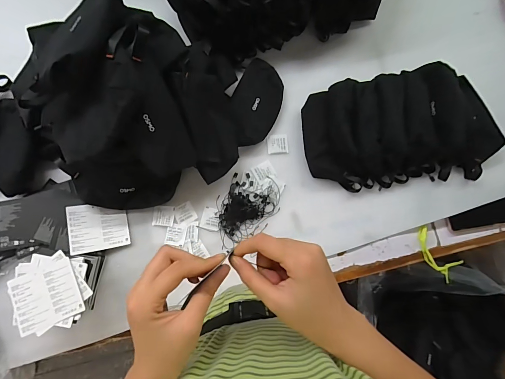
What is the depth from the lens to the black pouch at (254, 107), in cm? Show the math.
Opposite edges: (276, 70), (238, 145)
Actual size parallel to the image plane ≈ 17.0 cm
Apparent size = √((276 − 238)² + (145 − 70)²) = 84 px
Focal length ≈ 290 px
Depth = focal length × actual size / apparent size = 290 × 17.0 / 84 = 58.7 cm
